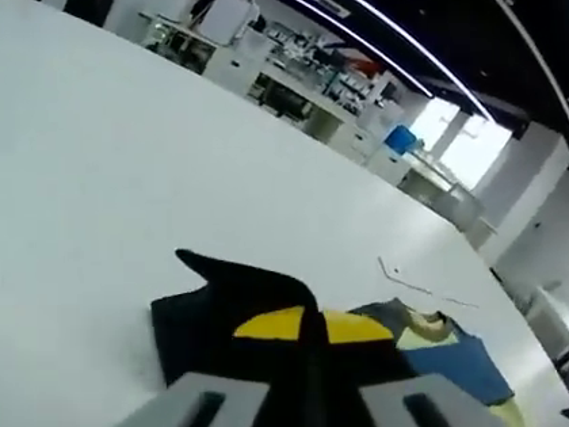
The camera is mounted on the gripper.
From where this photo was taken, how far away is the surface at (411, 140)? 2479mm
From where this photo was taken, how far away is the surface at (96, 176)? 262mm
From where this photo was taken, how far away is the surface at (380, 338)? 86mm
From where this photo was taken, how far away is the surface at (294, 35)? 5218mm
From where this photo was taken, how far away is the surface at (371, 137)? 2279mm
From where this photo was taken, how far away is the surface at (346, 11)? 4947mm
